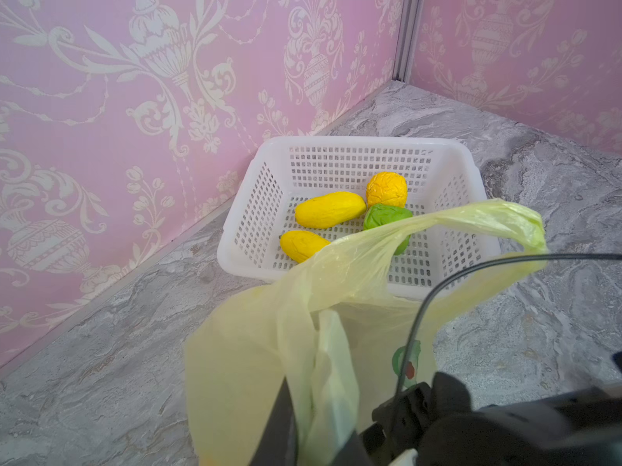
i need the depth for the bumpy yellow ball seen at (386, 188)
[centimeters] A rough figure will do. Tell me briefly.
43 centimetres or so.
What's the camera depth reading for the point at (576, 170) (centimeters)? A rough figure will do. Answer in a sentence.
That's 50 centimetres.
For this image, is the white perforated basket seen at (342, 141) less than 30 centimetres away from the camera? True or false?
False.
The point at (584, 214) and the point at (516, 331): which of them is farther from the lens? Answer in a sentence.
I think the point at (584, 214).
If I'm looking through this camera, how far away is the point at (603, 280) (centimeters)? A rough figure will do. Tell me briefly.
38 centimetres from the camera.
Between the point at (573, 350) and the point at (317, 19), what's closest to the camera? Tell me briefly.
The point at (573, 350).
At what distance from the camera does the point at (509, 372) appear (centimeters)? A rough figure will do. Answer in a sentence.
The point at (509, 372) sits about 33 centimetres away.
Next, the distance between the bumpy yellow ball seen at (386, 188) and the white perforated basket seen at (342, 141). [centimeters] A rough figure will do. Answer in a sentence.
It's about 11 centimetres.
